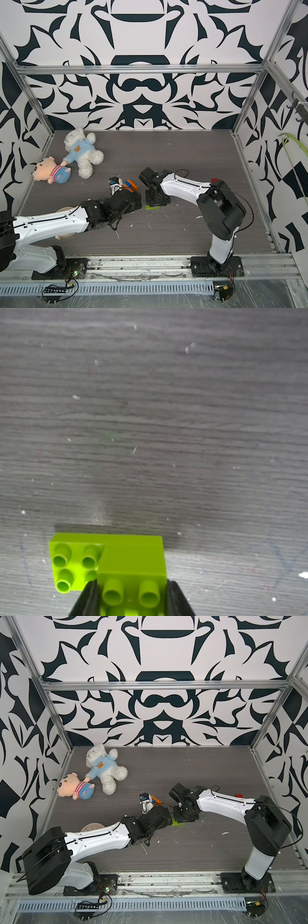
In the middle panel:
[request] i need the depth for the taller lime green brick located at (133, 566)
In inches, please.
[reply] roughly 3.4 in
[request] The taller lime green brick located at (133, 566): how far above or below the gripper axis, as the wrist camera sees it, in inches?
[reply] up: 0.6 in
